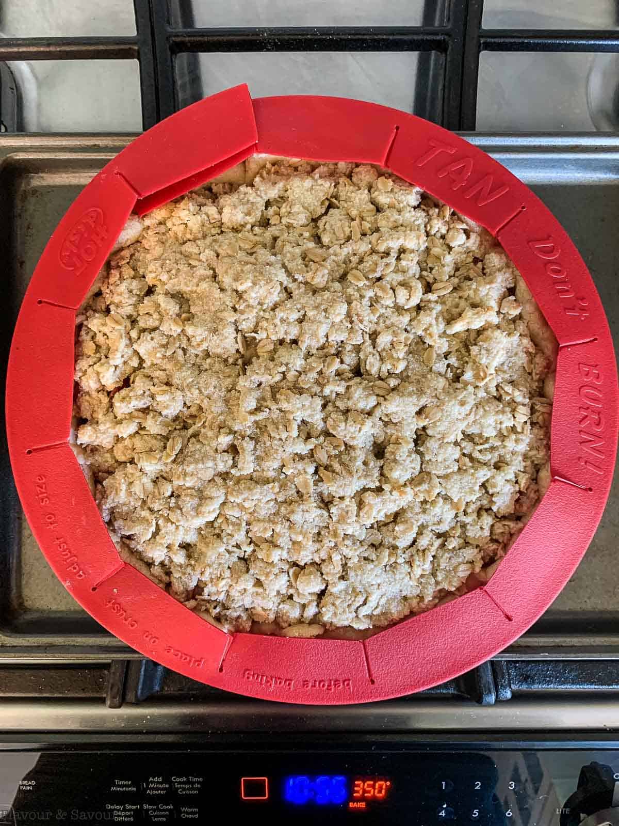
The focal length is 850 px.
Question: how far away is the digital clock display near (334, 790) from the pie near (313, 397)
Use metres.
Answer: Roughly 0.195 metres.

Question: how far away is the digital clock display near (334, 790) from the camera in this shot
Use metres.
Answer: Roughly 0.419 metres.

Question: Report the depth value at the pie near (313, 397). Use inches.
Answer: Roughly 15.3 inches.

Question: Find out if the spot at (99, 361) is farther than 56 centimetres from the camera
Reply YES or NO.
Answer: NO.

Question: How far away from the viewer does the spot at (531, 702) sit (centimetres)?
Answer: Roughly 42.7 centimetres.

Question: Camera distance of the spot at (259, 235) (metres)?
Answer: Roughly 0.402 metres.

